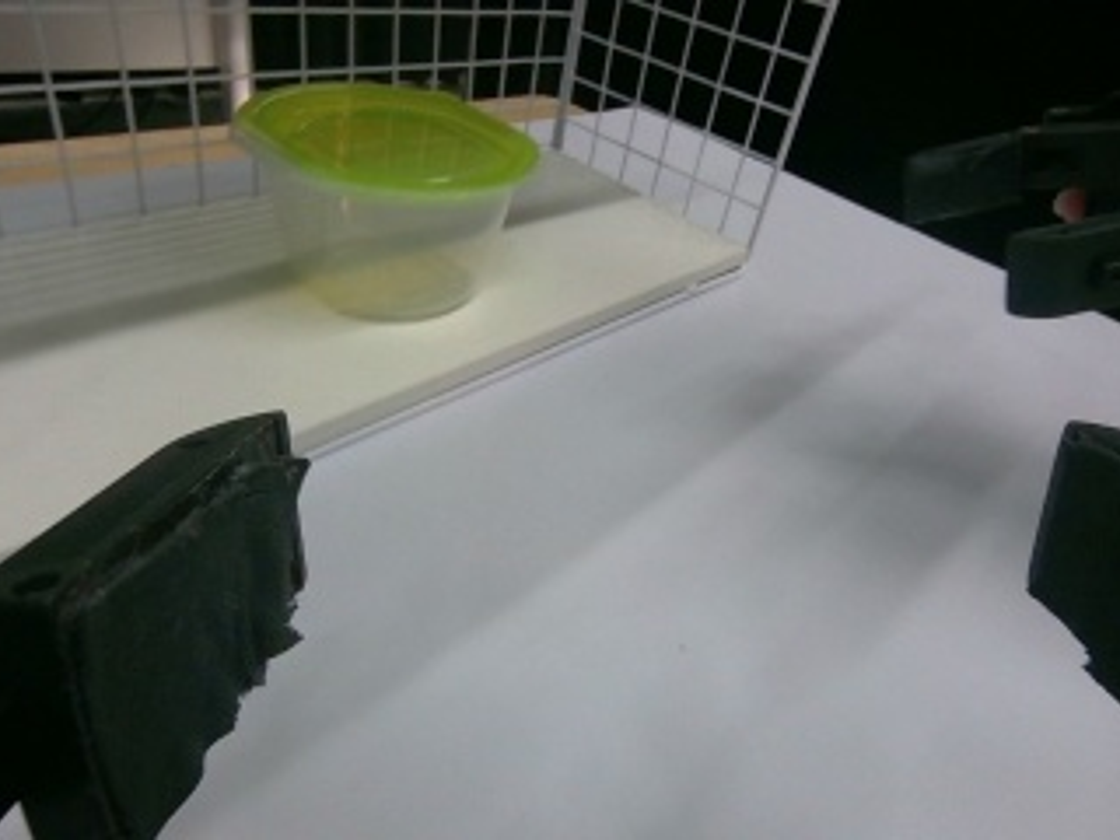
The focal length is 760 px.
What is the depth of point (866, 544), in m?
0.274
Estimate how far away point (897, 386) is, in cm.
36.9
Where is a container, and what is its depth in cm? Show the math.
Pixel: (383, 197)
Edges: (239, 110), (475, 248)
Span in pixels = √((475 - 239)² + (248 - 110)²) = 273 px
Actual span ≈ 9.5 cm
Depth = focal length × actual span / span in pixels = 760 × 9.5 / 273 = 26.4 cm
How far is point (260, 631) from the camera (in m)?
0.080
